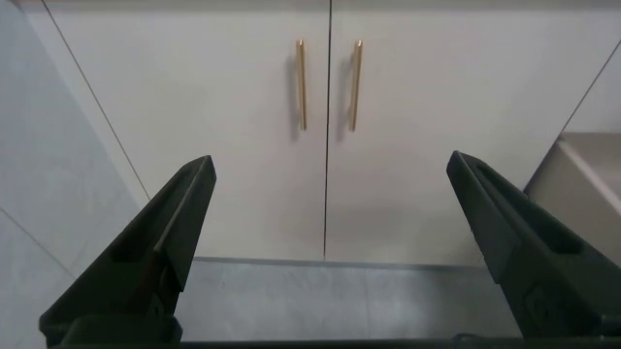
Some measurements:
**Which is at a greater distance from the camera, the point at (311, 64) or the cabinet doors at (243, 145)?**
cabinet doors at (243, 145)

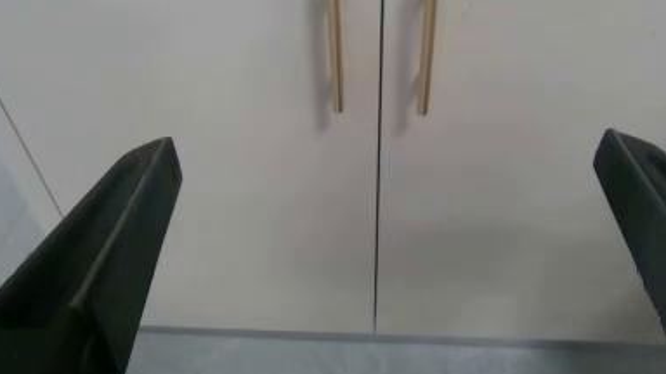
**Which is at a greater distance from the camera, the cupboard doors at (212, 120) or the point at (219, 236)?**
point at (219, 236)

